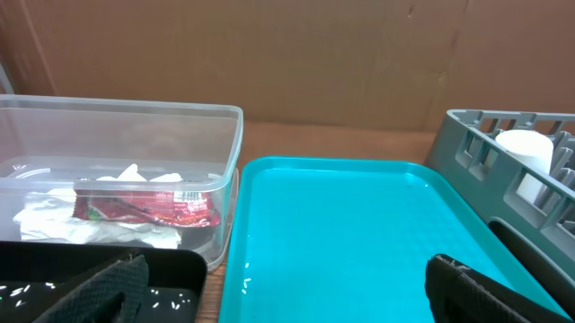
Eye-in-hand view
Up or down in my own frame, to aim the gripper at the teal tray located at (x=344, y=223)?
down
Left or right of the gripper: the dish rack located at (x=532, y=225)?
right
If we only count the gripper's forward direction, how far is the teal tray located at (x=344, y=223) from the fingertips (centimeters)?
21.9 centimeters
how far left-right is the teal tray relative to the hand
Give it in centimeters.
right 6.8 centimeters
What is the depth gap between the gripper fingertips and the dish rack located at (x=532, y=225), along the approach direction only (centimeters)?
17.2 centimeters
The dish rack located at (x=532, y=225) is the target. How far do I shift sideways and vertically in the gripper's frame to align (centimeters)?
right 25.4 centimeters / down 12.0 centimeters
